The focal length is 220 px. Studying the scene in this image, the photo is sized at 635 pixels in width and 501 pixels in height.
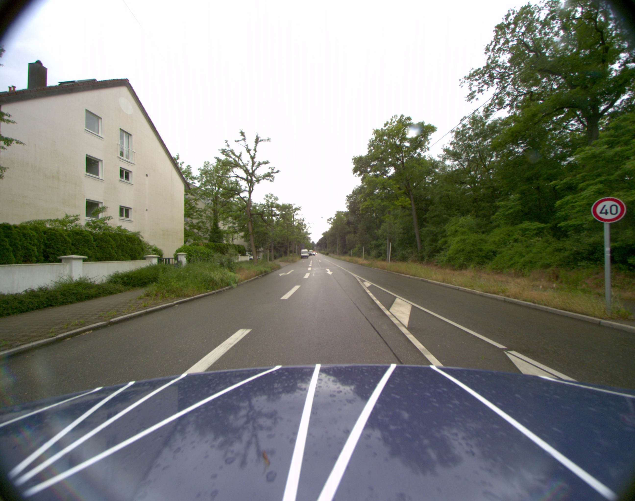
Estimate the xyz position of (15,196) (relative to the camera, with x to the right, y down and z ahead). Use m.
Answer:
(-14.06, -2.60, 10.33)

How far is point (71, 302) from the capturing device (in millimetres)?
6860

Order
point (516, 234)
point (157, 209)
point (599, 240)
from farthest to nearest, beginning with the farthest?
point (157, 209) > point (516, 234) > point (599, 240)

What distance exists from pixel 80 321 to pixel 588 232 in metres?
19.9

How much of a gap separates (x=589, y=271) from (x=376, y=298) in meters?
9.42

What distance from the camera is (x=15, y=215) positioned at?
10339 millimetres

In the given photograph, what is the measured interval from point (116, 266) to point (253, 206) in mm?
10477

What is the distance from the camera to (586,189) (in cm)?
1007

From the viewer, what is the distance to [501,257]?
1519 centimetres

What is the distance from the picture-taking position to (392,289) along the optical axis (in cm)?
980

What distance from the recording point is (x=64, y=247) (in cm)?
799

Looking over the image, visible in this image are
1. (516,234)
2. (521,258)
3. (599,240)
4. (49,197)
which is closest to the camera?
(599,240)

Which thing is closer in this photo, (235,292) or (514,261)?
(235,292)

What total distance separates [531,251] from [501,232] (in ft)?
12.2

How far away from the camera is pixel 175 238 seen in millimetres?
20214

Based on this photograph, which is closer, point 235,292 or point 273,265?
point 235,292

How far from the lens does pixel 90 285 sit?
27.8ft

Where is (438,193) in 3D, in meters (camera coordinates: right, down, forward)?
(13.08, -6.49, 24.30)

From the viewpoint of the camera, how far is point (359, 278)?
1378cm

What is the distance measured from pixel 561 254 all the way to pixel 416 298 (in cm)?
1036

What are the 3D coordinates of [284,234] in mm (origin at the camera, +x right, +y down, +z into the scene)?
(-6122, -3281, 40201)

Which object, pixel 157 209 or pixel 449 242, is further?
pixel 449 242

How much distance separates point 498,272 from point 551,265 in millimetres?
3579
